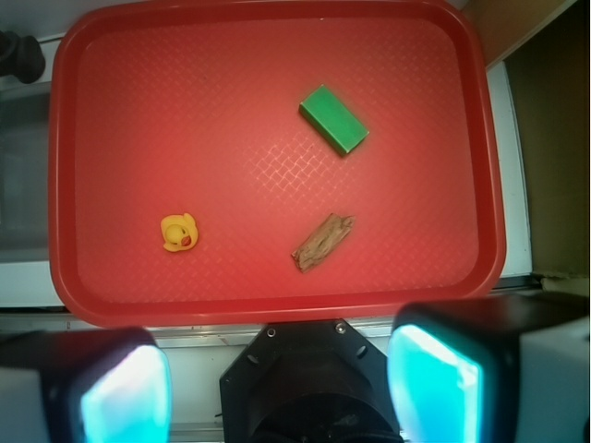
how far away is the red tray at column 231, row 148 from the camera in this shot
a: 15 inches
b: 11 inches
Answer:
b
Estimate, in the real 3D scene, the distance from the green block at column 334, row 119 to the red tray at column 231, row 148.
a: 1 inch
b: 4 inches
c: 7 inches
d: 2 inches
Answer:
b
Estimate the true distance between the spot at pixel column 232, row 212 and the yellow duck at column 179, row 232.
a: 2 inches
b: 1 inch
Answer:
a
How far does the spot at pixel column 478, row 254 sit from the spot at pixel column 361, row 96?
a: 7 inches
b: 14 inches
Answer:
a
distance camera the yellow duck at column 179, row 232
a: 10 inches
b: 5 inches
c: 2 inches
d: 1 inch
Answer:
a
How much distance separates the camera from the green block at column 334, row 119?
a: 15 inches
b: 11 inches
Answer:
b
Report the depth value at the spot at pixel column 478, row 254.
a: 11 inches
b: 3 inches
c: 6 inches
d: 20 inches
Answer:
a
how far away is the spot at pixel column 222, row 130 from the camera in this shot
a: 38 inches
b: 11 inches
c: 20 inches
Answer:
b
